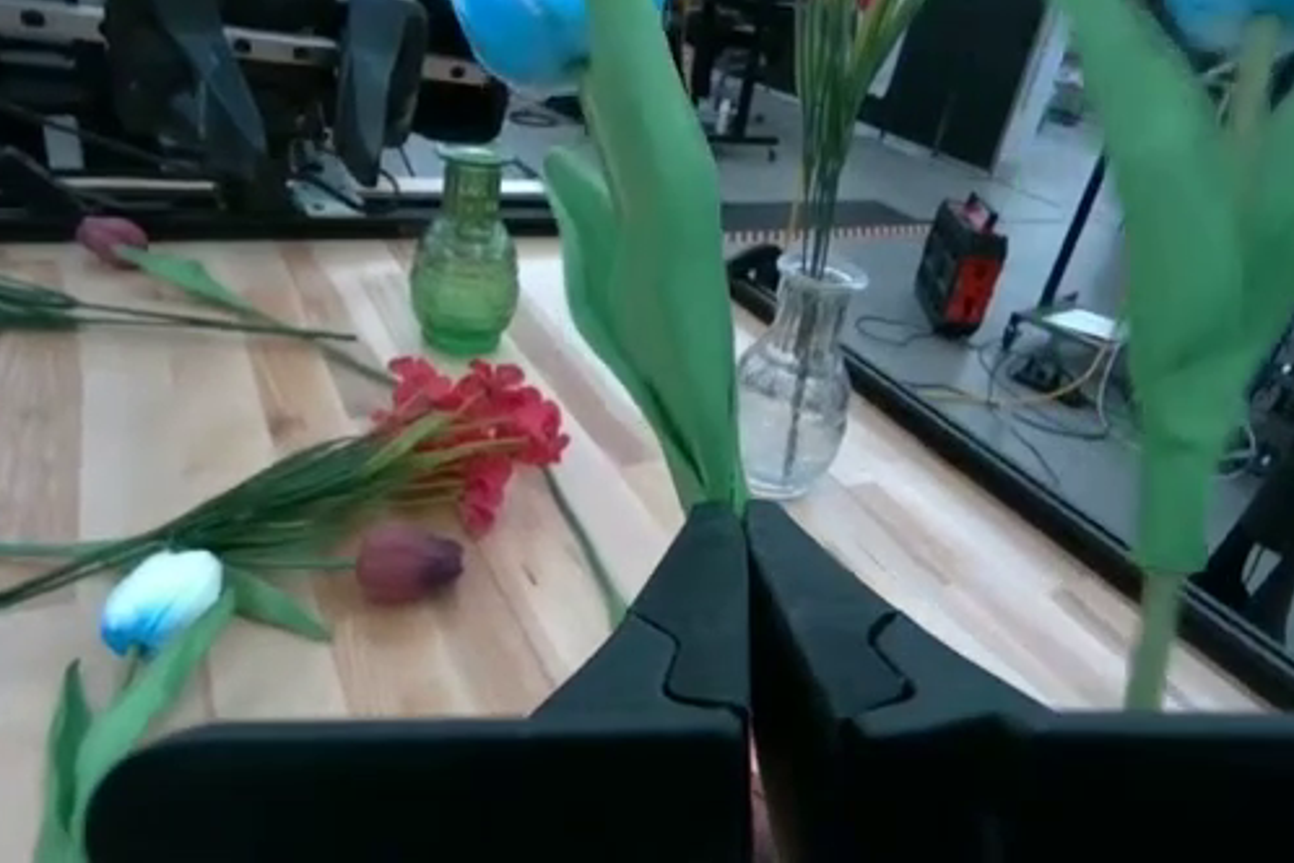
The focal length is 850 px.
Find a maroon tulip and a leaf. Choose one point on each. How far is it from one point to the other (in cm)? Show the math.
Maroon tulip: at (406, 567), depth ~ 36.3 cm
Leaf: at (268, 604), depth ~ 35.3 cm
Difference across the image ~ 5.7 cm
Depth difference = 36.3 - 35.3 = 1.0 cm
Straight-line distance = sqrt(difference across the image**2 + depth difference**2) = sqrt(5.7**2 + 1.0**2) = 5.8 cm
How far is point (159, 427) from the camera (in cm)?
45.3
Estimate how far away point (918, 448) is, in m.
0.582
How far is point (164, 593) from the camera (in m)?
0.318
